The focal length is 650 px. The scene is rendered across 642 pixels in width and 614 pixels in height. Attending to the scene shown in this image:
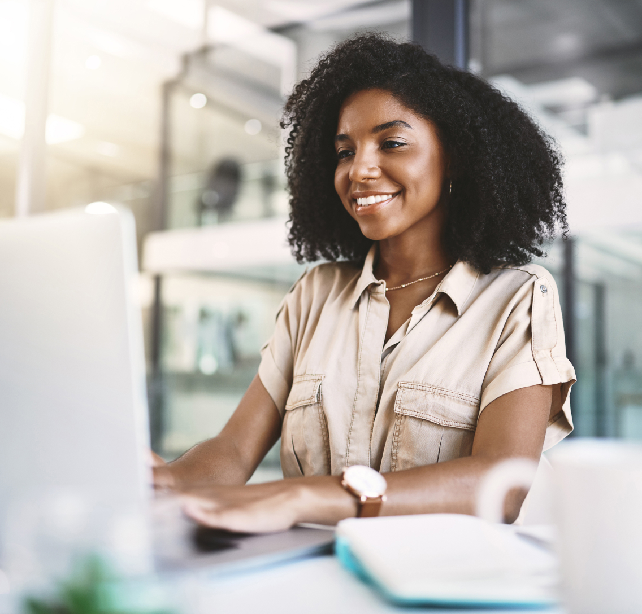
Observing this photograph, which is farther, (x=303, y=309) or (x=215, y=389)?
(x=215, y=389)

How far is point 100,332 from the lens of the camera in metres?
0.56

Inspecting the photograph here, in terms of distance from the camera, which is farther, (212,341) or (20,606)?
(212,341)

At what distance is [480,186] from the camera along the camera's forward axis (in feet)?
4.63

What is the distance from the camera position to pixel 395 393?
1.27m

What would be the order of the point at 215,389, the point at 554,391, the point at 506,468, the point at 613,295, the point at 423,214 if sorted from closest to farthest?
the point at 506,468, the point at 554,391, the point at 423,214, the point at 613,295, the point at 215,389

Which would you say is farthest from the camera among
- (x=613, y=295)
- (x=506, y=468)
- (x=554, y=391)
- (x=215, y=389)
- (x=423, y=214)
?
(x=215, y=389)

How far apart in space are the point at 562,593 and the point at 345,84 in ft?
4.14

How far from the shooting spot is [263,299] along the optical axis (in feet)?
10.5

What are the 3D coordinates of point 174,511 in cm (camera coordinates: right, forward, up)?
(-13, 58, -18)

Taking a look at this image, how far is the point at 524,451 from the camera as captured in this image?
1.06 metres

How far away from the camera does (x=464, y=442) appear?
1.21 metres

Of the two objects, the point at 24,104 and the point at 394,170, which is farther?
the point at 24,104

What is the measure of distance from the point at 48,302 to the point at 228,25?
3029mm

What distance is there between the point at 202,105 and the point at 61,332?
306cm

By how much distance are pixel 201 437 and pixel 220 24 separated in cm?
211

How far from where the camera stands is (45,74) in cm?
338

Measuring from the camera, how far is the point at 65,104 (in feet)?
11.3

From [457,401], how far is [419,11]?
1.62 m

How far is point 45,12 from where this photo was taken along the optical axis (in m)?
3.40

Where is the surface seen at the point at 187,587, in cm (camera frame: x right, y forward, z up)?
(-8, 41, -18)

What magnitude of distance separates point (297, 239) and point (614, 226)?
1.28 m

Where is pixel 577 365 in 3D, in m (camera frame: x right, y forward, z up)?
(0.98, 2.47, -0.22)
